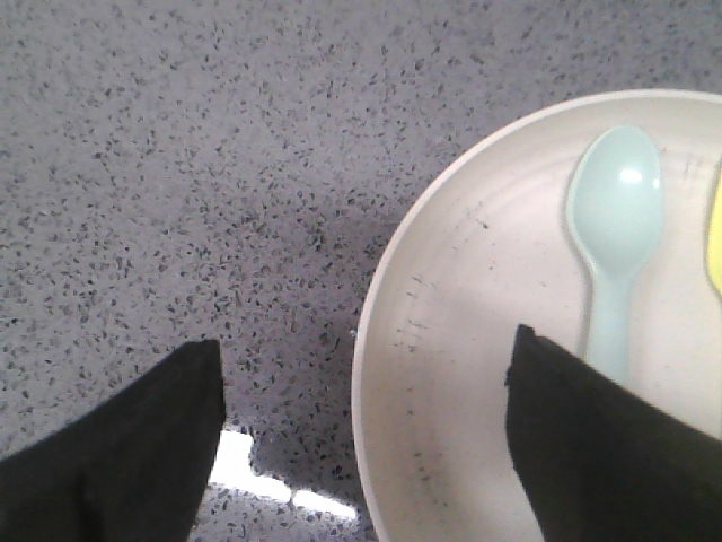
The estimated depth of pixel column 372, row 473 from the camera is 17 centimetres.
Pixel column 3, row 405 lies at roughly 20 centimetres from the camera.
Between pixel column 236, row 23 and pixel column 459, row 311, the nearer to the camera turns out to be pixel column 459, row 311.
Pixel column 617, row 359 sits 19 centimetres from the camera.
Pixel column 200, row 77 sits 23 centimetres from the camera.
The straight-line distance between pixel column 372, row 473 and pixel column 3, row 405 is 13 centimetres.
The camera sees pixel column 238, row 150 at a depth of 22 centimetres.
